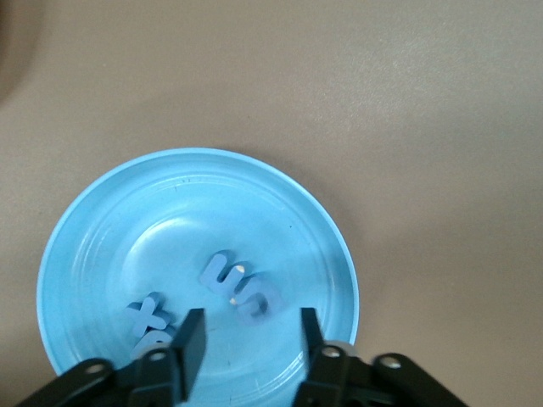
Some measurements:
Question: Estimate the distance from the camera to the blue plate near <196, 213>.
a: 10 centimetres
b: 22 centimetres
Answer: b

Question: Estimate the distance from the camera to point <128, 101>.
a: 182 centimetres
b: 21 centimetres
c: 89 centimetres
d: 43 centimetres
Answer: b

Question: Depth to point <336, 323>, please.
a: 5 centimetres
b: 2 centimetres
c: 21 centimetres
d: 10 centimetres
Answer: c

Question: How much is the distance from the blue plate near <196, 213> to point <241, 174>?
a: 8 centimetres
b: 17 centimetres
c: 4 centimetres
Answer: c

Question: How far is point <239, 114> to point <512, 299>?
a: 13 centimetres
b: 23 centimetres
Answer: b

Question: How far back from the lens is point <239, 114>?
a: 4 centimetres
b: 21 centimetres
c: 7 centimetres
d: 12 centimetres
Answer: b

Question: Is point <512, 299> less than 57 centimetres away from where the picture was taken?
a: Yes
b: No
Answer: a

